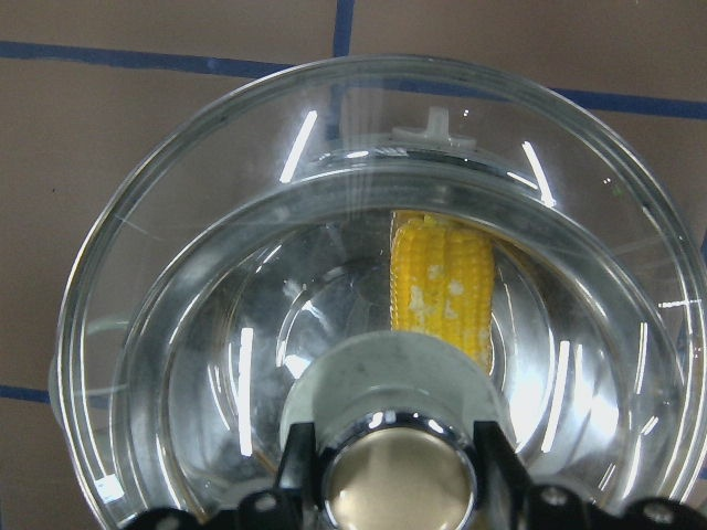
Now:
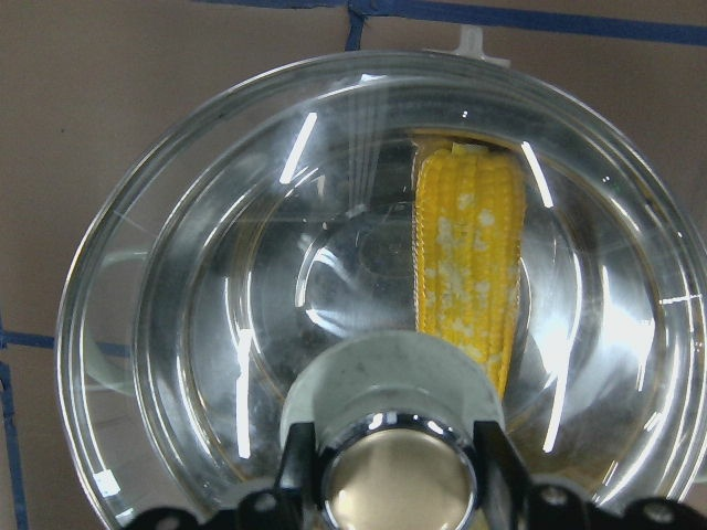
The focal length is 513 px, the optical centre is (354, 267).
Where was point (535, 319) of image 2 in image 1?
[509, 379]
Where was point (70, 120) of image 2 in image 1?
[60, 181]
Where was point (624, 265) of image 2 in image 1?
[587, 334]
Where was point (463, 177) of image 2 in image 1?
[433, 248]
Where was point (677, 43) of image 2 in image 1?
[639, 115]
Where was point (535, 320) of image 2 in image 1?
[509, 380]
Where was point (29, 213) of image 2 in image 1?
[17, 269]
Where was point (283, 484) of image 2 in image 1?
on the gripper
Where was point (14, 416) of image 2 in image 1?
out of view
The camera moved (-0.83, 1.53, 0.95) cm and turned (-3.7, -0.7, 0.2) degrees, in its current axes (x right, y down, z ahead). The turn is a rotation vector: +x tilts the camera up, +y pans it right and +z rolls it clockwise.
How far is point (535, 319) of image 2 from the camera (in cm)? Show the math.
Match in image 1: (509, 379)
Lens distortion: small
Corrected for the turn = (509, 379) rotated by (3.7, 0.7, -0.2) degrees = (514, 345)
Parallax in y = 345 − 319 = 26 px
Pixels from centre = 345 − 267 = 78 px
Depth = (focal length × move down − pixels from centre × move ahead) / parallax = (513 × 1.53 − 78 × 0.95) / 26 = (784.89 − 74.1) / 26 = 710.79 / 26 = 27.3 cm
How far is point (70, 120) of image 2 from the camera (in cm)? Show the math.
Match in image 1: (60, 181)
Lens distortion: small
Corrected for the turn = (60, 181) rotated by (3.7, 0.7, -0.2) degrees = (64, 148)
Parallax in y = 148 − 120 = 28 px
Pixels from centre = 148 − 267 = -119 px
Depth = (focal length × move down − pixels from centre × move ahead) / parallax = (513 × 1.53 − (-119) × 0.95) / 28 = (784.89 − (-113.05)) / 28 = 897.94 / 28 = 32.1 cm
